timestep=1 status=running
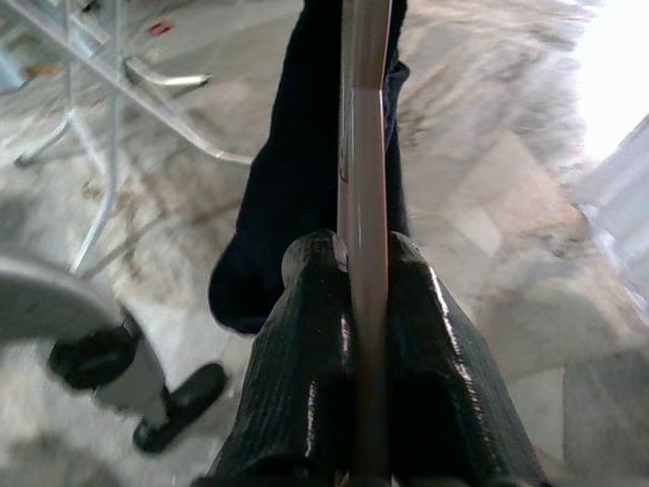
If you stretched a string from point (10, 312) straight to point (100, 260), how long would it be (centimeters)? roughly 66.6cm
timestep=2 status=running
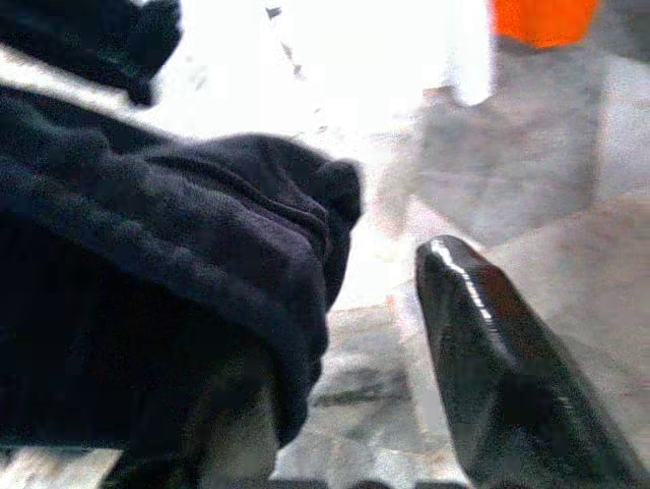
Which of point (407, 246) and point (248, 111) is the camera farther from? point (248, 111)
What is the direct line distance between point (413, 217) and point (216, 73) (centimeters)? roughly 68.9cm
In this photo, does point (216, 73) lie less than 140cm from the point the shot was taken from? yes
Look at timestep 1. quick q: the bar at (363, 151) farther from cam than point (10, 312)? no
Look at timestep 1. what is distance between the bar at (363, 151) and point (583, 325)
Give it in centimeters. roughly 93.0cm
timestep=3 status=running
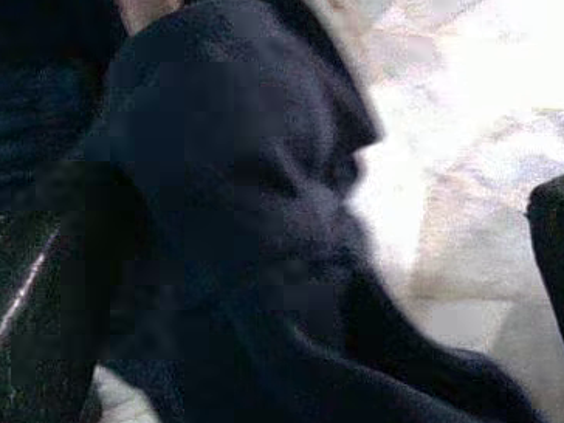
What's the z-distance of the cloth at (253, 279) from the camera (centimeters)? roughly 8.4cm
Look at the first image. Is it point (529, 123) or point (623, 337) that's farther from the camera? point (529, 123)
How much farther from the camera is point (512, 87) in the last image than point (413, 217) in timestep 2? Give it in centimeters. 18.6cm
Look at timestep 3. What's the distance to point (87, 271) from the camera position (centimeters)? roughly 7.7cm
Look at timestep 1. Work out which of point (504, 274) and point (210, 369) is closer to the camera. point (210, 369)
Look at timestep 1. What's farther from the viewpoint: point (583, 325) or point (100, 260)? point (100, 260)
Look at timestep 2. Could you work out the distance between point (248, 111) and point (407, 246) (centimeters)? roughly 53.1cm
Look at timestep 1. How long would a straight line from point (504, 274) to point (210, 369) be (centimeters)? roughly 64.4cm
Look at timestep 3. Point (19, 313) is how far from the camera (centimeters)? roughly 6.4cm
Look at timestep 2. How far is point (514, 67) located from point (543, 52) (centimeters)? roughly 6.6cm
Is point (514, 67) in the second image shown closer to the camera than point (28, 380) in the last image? no
